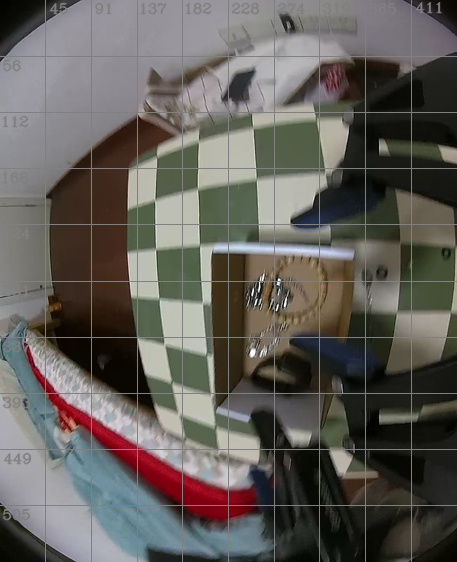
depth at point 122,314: 106 centimeters
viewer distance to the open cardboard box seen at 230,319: 23 centimeters
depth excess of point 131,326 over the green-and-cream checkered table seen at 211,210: 77 centimeters
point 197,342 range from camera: 30 centimeters
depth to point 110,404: 51 centimeters
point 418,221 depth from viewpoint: 17 centimeters
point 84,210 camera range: 114 centimeters
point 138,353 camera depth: 105 centimeters
